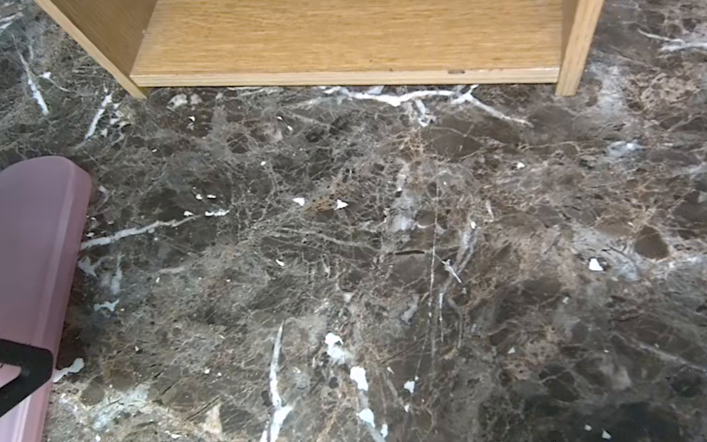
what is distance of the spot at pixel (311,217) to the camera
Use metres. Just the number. 0.281
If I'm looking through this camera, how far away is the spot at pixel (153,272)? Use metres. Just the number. 0.297
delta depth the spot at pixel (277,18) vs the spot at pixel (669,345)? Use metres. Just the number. 0.118
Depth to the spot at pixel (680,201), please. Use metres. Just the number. 0.227
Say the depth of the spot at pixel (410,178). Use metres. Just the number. 0.273
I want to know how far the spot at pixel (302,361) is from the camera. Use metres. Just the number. 0.249
